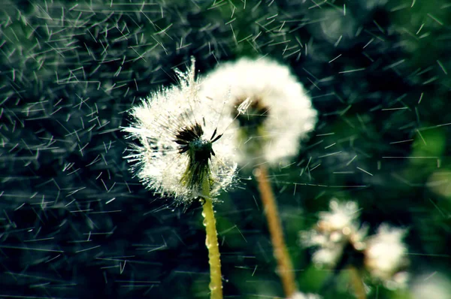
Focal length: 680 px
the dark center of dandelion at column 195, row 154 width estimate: 12 mm
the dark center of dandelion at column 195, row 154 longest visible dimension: 22 mm
